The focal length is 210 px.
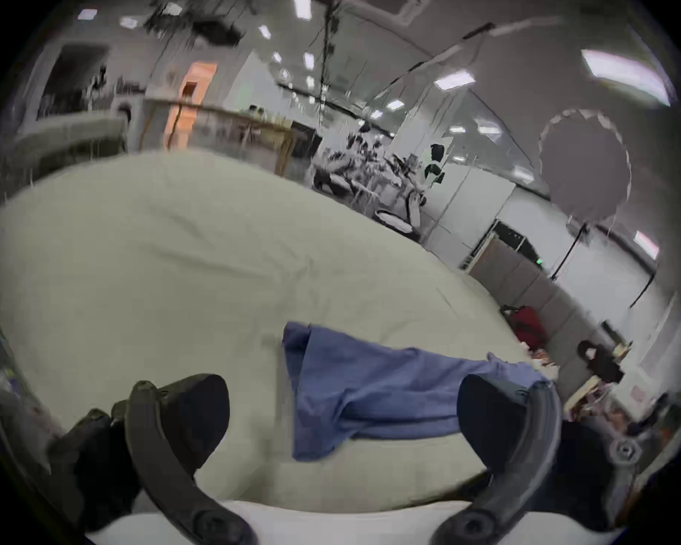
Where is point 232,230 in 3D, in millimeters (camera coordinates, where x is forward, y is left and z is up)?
(359, 204, 79)

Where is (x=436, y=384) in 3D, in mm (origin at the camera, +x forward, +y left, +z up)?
(267, -147, -172)

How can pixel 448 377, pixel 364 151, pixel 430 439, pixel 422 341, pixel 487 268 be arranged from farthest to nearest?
pixel 364 151 → pixel 487 268 → pixel 422 341 → pixel 448 377 → pixel 430 439

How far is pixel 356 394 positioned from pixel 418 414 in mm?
90

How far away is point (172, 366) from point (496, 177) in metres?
3.737

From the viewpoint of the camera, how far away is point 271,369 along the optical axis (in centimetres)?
18.5

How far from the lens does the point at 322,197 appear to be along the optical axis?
39.21 inches

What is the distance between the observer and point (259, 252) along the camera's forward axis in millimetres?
344

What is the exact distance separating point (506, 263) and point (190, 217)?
155.7 cm

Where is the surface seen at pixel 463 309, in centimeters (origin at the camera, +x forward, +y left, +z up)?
(65.0, -43.6, -12.9)

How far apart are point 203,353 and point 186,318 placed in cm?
4.5

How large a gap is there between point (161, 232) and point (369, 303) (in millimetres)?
383

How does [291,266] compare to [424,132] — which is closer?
[291,266]

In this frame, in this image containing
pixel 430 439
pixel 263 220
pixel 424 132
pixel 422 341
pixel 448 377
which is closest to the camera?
pixel 430 439

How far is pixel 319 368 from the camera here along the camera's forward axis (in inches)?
8.04

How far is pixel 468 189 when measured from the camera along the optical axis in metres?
2.895

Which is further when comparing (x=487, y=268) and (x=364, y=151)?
(x=364, y=151)

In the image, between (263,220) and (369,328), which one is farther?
(263,220)

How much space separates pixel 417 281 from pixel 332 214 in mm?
413

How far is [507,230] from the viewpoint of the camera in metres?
3.525

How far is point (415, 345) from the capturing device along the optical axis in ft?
1.100

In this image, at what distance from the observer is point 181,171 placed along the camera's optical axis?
1.636 ft

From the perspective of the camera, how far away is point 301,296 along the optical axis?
11.92 inches
